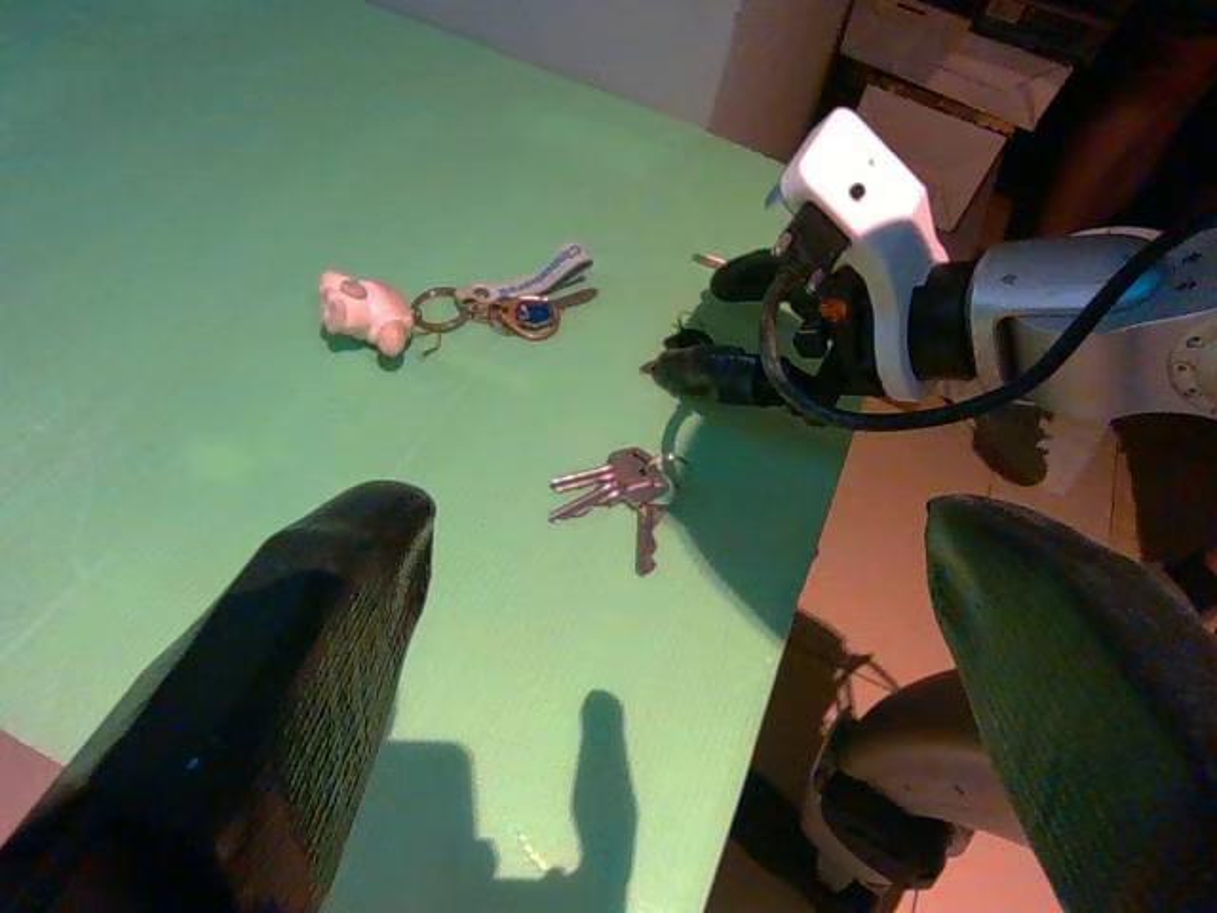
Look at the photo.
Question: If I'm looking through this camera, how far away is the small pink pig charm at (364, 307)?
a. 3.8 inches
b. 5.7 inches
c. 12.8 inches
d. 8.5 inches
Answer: c.

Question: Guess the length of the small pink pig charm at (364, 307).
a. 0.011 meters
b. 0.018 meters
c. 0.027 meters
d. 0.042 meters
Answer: d.

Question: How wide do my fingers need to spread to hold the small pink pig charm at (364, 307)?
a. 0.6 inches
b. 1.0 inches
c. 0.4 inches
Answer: b.

